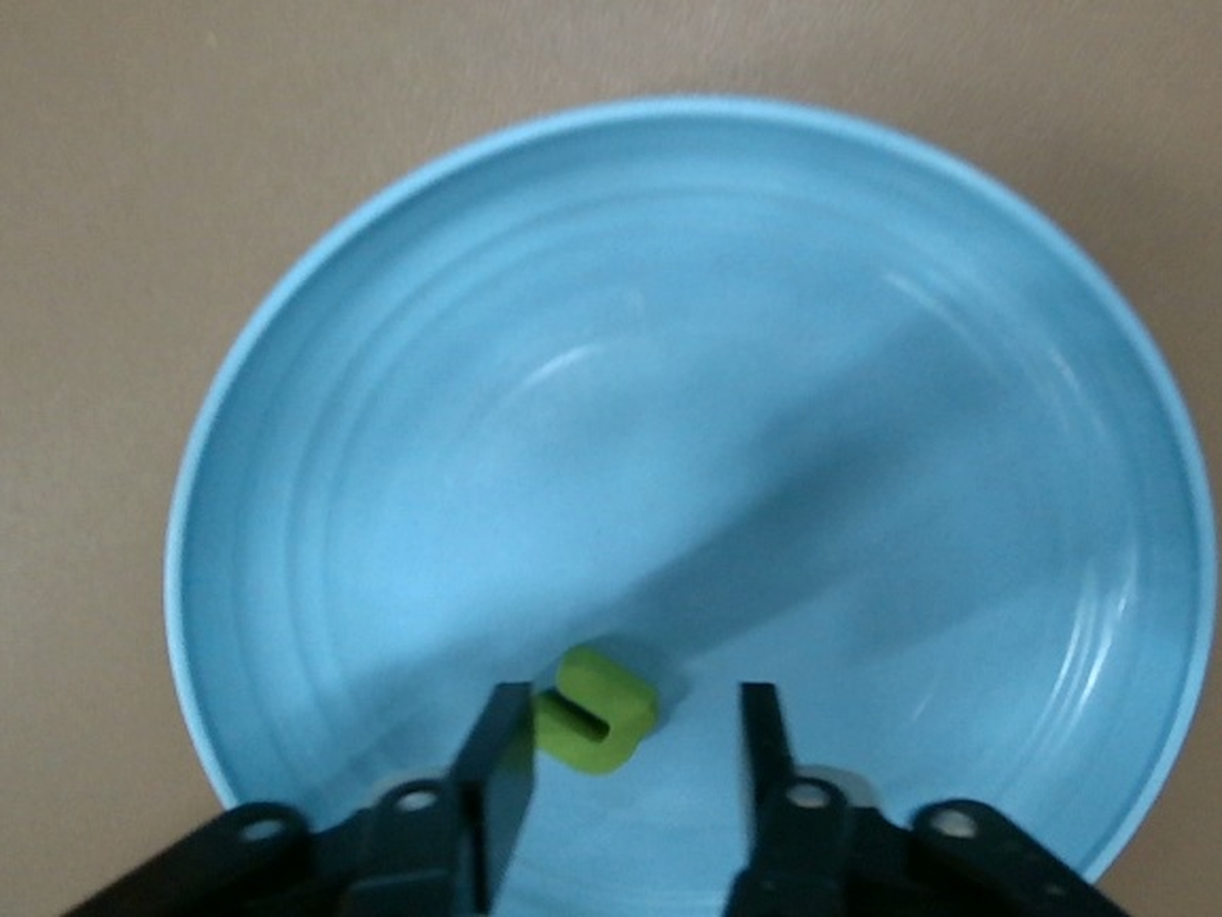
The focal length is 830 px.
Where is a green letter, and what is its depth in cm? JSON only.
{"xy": [592, 707], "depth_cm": 17.1}
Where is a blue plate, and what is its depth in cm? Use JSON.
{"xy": [892, 451], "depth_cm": 16.7}
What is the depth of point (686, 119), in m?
0.14
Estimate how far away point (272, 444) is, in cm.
15.5
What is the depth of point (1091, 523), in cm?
16.7
